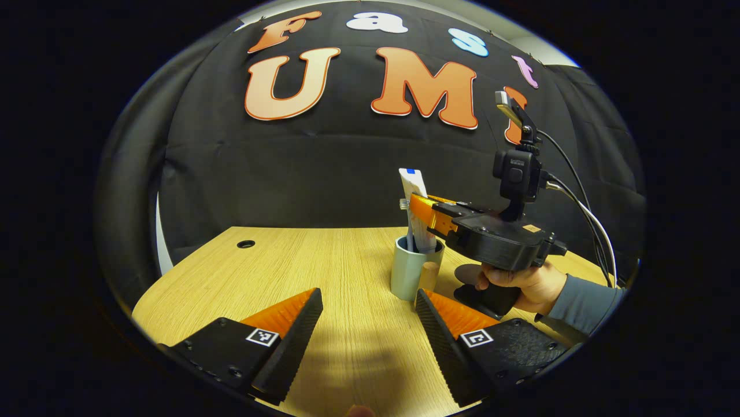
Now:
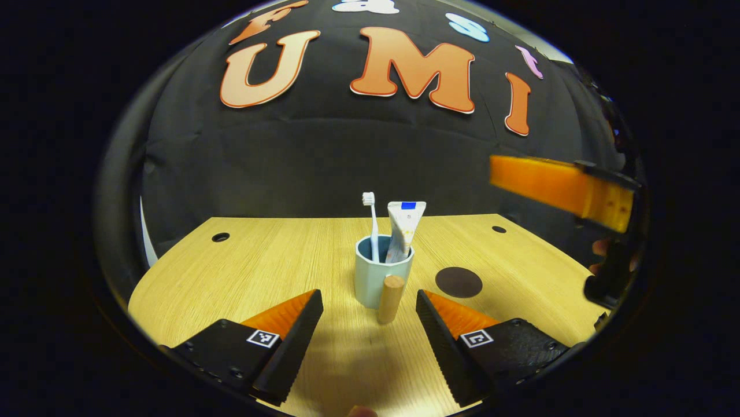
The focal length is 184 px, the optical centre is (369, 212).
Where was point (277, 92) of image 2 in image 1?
[303, 108]
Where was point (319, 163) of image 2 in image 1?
[343, 176]
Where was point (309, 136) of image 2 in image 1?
[334, 151]
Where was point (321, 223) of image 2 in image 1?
[343, 232]
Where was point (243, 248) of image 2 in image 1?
[272, 253]
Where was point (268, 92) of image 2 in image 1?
[295, 107]
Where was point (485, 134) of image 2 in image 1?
[488, 147]
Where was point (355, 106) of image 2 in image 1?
[375, 124]
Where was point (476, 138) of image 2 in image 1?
[480, 151]
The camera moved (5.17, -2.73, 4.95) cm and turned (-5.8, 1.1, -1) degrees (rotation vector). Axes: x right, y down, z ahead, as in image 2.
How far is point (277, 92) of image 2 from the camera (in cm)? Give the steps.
In image 1: (303, 108)
Lens distortion: too large to triangulate
Depth ≈ 34.8 cm
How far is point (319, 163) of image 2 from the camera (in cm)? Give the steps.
In image 1: (343, 176)
Lens distortion: too large to triangulate
Depth ≈ 48.6 cm
